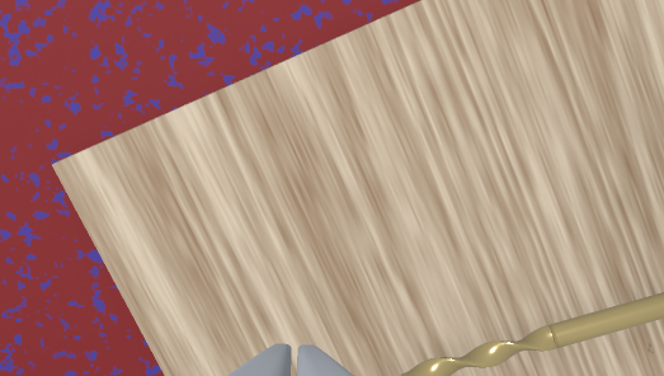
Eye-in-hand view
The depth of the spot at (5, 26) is 14 cm.
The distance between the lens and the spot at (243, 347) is 16 cm.
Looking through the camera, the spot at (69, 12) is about 14 cm away.
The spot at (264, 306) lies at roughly 16 cm from the camera.
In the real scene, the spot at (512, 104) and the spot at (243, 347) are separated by 7 cm, point to point.
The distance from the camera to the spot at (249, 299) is 16 cm.
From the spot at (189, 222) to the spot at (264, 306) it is 2 cm.
